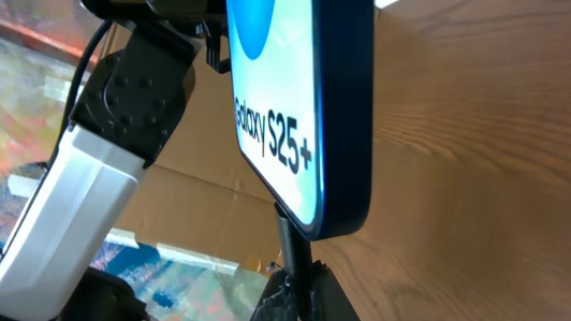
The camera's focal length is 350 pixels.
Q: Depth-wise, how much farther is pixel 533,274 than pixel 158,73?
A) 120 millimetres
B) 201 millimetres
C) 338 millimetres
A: A)
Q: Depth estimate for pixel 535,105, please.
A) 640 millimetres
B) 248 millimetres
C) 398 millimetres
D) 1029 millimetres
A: C)
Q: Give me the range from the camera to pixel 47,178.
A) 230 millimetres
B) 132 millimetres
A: A)
